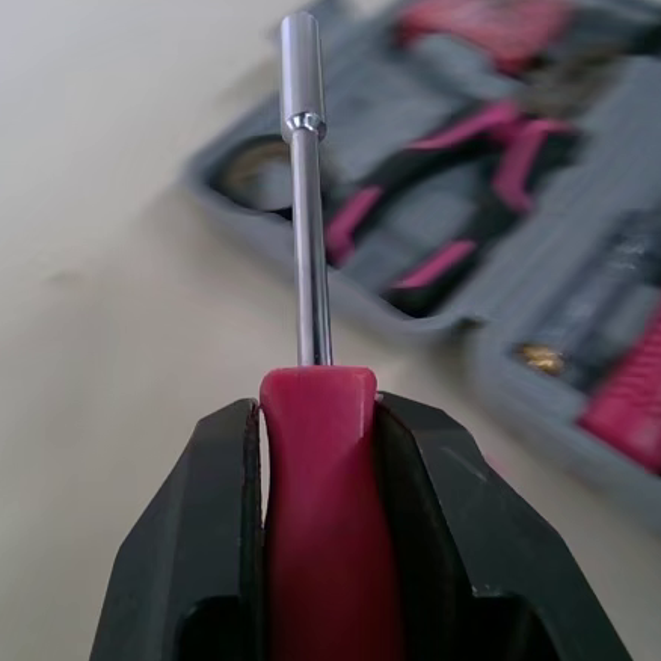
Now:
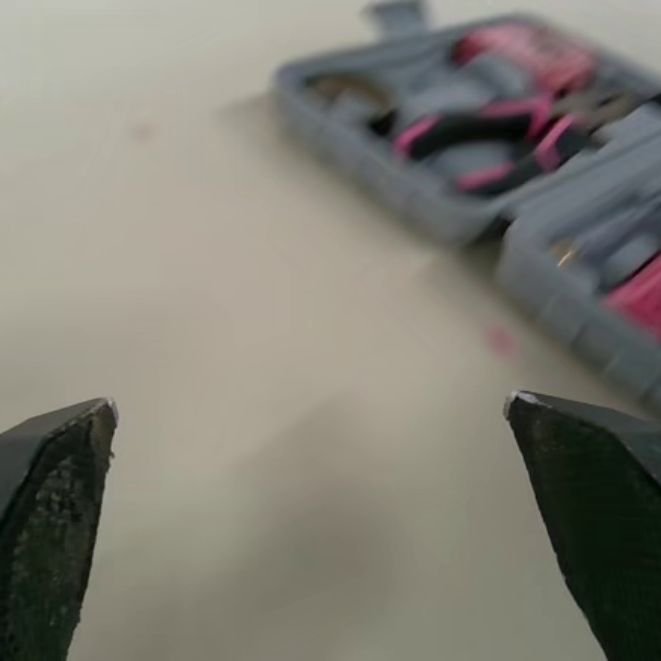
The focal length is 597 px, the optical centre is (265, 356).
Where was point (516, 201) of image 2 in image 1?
[481, 294]
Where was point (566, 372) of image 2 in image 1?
[562, 504]
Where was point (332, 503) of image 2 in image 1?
out of view
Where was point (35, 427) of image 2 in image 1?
on the gripper
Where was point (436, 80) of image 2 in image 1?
[378, 93]
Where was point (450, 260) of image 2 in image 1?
[417, 376]
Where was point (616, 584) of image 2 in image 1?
on the gripper
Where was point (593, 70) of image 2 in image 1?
[565, 15]
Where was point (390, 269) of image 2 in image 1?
hidden
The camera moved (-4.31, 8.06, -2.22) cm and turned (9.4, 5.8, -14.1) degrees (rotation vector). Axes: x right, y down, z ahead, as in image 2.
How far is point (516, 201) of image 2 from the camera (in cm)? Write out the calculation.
Same point in image 1: (481, 294)
Lens distortion: small
Corrected for the turn = (481, 294) rotated by (-9.4, -5.8, 14.1) degrees = (412, 437)
Shift in y = 437 - 201 = 236 px
Pixels from centre = 437 - 356 = 81 px
Depth = (focal length × move down - pixels from centre × move ahead) / shift = (597 × 8.06 - 81 × (-2.22)) / 236 = (4811.82 - (-179.82)) / 236 = 4991.64 / 236 = 21.2 cm
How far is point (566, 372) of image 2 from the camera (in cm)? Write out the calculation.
Same point in image 1: (562, 504)
Lens distortion: small
Corrected for the turn = (562, 504) rotated by (-9.4, -5.8, 14.1) degrees = (450, 668)
Shift in y = 668 - 372 = 296 px
Pixels from centre = 668 - 356 = 312 px
Depth = (focal length × move down - pixels from centre × move ahead) / shift = (597 × 8.06 - 312 × (-2.22)) / 296 = (4811.82 - (-692.64)) / 296 = 5504.46 / 296 = 18.6 cm
